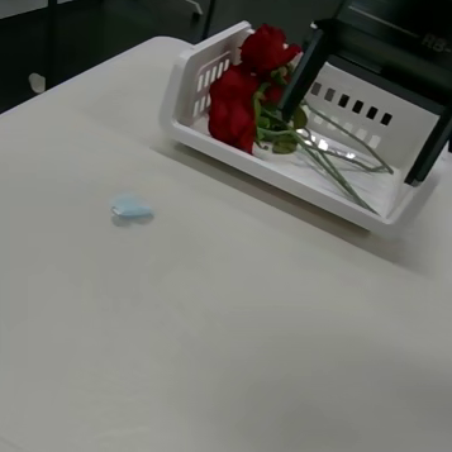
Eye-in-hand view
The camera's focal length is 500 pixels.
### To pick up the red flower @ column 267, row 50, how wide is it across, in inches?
2.8in.

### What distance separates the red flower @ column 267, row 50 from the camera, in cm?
73.2cm.

